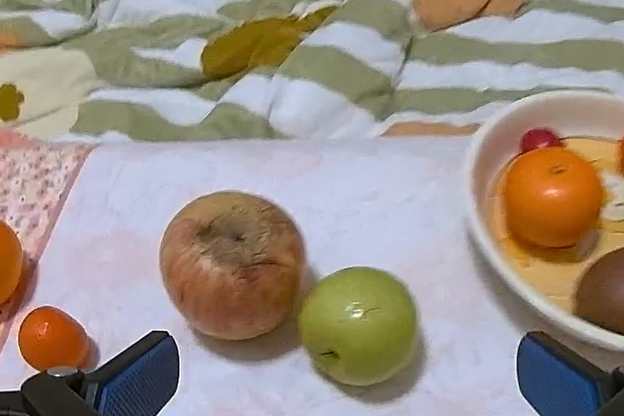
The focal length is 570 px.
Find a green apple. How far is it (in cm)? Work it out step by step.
Pixel: (359, 318)
Opposite edges: (299, 326), (417, 326)
Span in pixels = 417 - 299 = 118 px
Actual span ~ 5.2 cm
Distance = focal length * actual span / span in pixels = 570 * 5.2 / 118 = 25.1 cm
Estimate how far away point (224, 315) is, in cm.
24.5
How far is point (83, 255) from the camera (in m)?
0.321
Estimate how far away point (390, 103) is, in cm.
71.3
